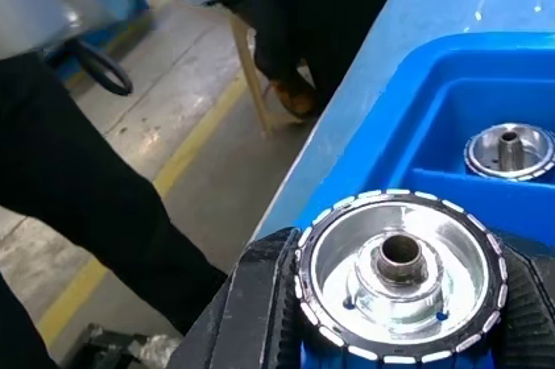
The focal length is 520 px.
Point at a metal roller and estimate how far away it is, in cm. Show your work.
Location: (401, 277)
Edge pixels: (301, 303), (504, 303)
Size in the image = 504 − 301 = 203 px
True size ≈ 3.1 cm
Depth = focal length × true size ÷ size in the image = 520 × 3.1 ÷ 203 = 7.9 cm
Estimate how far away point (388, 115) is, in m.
0.179
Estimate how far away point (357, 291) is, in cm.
8.1
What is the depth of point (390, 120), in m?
0.177
